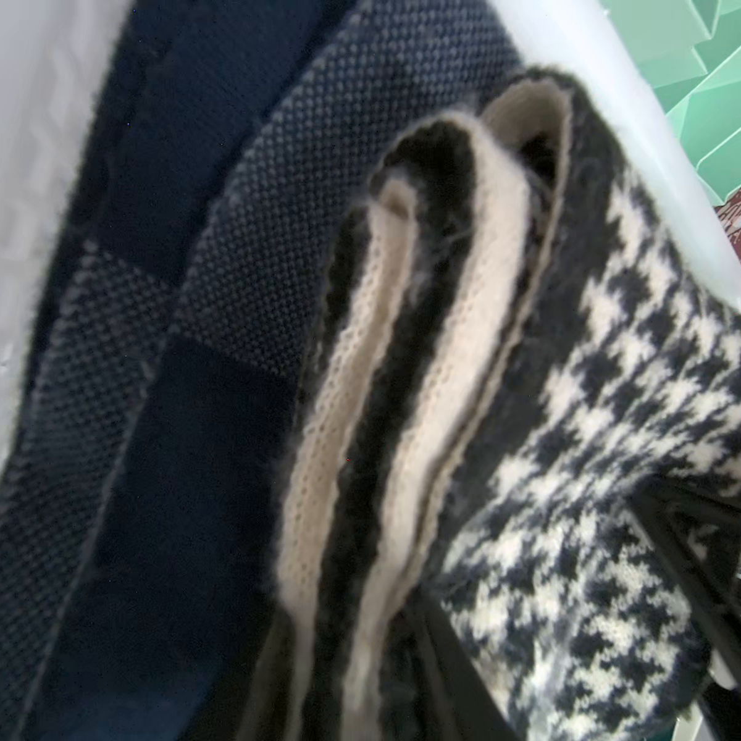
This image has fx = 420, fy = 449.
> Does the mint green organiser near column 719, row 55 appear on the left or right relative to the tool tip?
right
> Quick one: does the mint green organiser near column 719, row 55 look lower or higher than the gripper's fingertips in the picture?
higher
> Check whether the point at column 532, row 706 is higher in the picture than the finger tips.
no
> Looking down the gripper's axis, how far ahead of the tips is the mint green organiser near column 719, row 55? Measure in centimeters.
24.0
